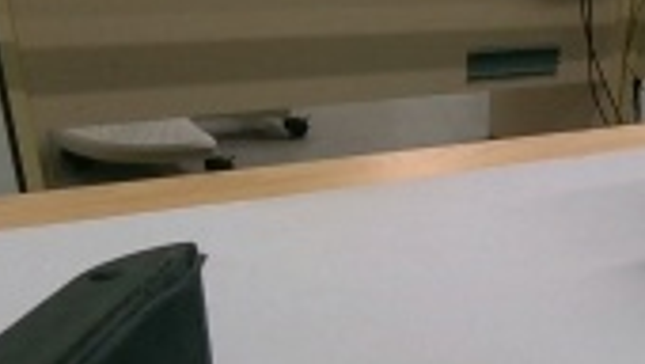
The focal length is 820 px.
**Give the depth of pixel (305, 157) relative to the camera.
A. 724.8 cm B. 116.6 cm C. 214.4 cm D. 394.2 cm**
C. 214.4 cm

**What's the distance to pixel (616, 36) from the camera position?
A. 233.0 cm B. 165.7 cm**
B. 165.7 cm

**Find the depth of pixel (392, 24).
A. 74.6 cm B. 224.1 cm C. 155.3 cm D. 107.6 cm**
C. 155.3 cm

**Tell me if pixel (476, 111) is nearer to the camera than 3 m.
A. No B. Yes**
B. Yes

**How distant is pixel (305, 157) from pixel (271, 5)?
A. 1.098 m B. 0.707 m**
B. 0.707 m

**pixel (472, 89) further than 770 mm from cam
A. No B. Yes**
B. Yes

